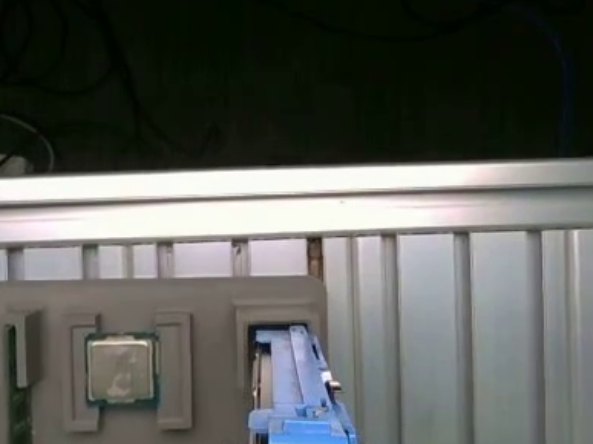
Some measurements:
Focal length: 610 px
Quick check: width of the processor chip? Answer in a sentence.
I'd estimate 3.3 cm.
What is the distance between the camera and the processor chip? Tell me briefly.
Close to 30.2 cm.
